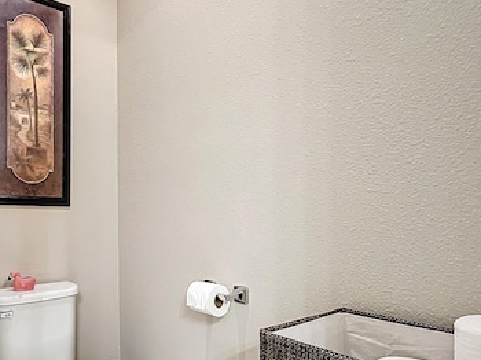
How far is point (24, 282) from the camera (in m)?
1.70
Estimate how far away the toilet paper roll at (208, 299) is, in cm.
133.0
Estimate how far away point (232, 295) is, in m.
1.32
